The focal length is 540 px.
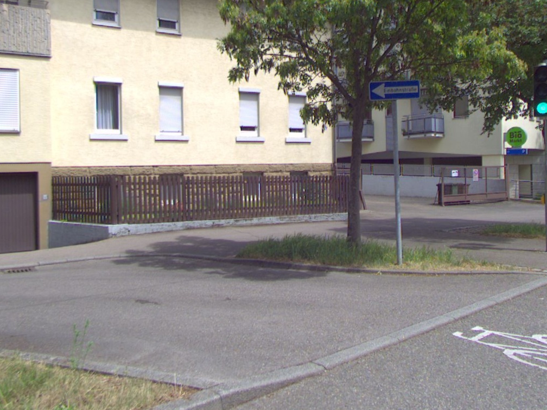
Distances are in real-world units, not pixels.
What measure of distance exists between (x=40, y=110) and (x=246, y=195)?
19.2 ft

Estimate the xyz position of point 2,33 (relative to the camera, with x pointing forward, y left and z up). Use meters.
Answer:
(13.27, 6.89, 4.19)

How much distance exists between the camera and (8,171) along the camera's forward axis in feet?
45.3

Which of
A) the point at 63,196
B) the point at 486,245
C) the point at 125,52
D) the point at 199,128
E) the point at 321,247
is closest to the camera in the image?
the point at 321,247

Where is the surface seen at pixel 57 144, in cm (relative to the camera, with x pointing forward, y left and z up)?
(1463, 595, 160)

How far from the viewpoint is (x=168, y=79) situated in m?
16.2

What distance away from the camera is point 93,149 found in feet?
49.7

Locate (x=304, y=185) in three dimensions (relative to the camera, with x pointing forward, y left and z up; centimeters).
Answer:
(1568, -90, 55)

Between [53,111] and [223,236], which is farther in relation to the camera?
[53,111]

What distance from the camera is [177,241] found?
38.0 ft

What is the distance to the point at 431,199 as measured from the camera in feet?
81.9

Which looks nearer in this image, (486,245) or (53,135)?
(486,245)

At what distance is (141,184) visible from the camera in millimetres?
13052

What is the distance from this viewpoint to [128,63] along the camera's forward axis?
1554 cm

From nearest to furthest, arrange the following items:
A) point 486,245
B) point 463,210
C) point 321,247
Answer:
1. point 321,247
2. point 486,245
3. point 463,210

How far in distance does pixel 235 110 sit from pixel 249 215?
4296mm

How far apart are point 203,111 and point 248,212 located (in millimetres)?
3810

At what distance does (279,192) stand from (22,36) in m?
8.54

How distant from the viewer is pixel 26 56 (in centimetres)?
1364

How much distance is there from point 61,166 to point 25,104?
1.88m

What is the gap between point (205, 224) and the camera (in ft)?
45.6

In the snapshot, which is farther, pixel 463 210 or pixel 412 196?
pixel 412 196

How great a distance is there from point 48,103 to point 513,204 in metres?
19.1
